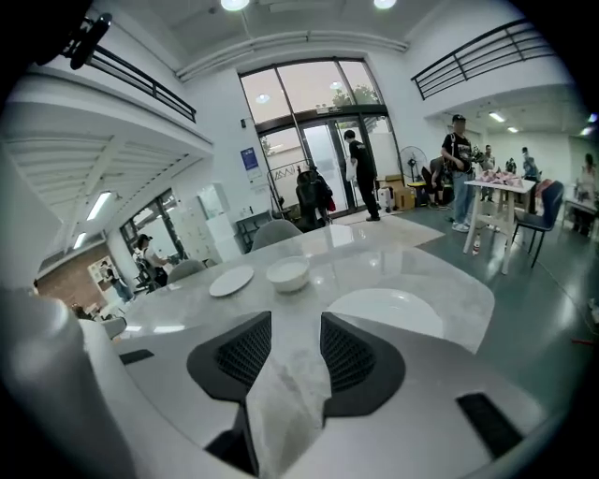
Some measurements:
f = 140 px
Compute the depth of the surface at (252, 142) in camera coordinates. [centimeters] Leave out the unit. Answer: 254.1
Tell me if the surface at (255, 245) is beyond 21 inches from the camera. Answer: yes
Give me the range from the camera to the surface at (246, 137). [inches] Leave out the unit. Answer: 98.0
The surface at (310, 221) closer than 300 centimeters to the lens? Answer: yes
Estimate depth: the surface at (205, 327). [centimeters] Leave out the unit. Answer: 25.4
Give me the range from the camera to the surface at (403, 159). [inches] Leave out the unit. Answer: 111.4
